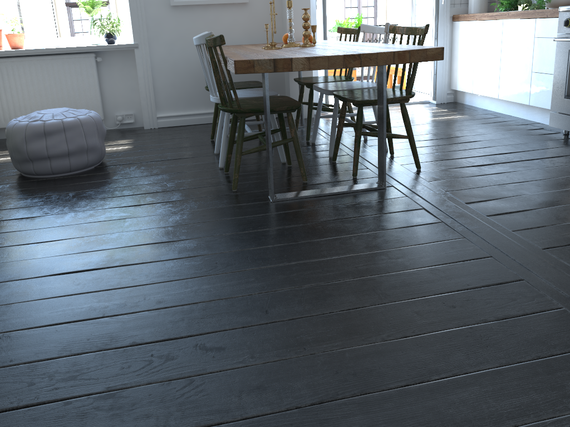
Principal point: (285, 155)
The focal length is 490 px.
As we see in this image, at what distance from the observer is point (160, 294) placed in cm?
164

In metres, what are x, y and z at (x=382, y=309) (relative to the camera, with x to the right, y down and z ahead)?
(0.30, 0.47, 1.50)

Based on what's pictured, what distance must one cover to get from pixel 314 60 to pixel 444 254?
1.01 m

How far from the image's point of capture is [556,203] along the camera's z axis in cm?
226

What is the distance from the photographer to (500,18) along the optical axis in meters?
4.18

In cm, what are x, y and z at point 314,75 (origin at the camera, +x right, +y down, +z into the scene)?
(28, -77, 471)

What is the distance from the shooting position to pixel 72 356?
1347 mm

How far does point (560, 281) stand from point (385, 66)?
125 cm

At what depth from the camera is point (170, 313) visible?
1.53 meters

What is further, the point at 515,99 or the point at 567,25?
the point at 515,99

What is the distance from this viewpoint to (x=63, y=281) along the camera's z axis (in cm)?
176

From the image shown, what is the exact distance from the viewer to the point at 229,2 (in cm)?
437

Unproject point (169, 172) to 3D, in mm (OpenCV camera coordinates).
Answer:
(-725, 106, 3076)

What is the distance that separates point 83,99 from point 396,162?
286cm

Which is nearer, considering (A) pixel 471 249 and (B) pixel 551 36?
(A) pixel 471 249

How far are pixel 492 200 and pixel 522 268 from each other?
69 centimetres

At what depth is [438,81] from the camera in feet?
16.4

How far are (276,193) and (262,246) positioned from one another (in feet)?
2.09

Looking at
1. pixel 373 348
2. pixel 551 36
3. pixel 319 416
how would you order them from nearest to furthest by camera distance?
pixel 319 416 → pixel 373 348 → pixel 551 36

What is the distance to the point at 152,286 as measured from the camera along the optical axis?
1.70m

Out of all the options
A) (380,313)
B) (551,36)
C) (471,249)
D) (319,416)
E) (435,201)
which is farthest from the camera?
(551,36)

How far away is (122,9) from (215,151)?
2123 millimetres
